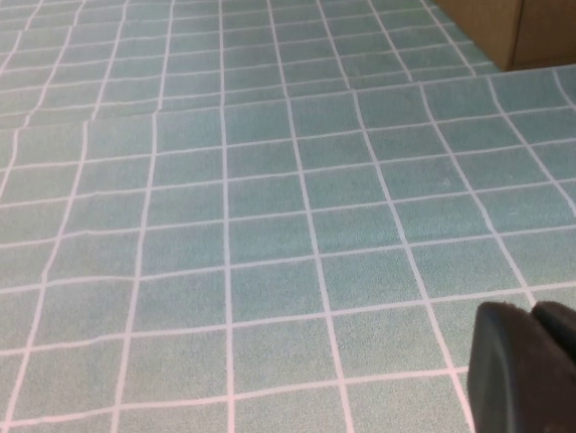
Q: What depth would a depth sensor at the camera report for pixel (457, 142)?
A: 39 cm
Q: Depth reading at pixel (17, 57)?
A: 54 cm
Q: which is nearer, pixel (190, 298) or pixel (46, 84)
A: pixel (190, 298)
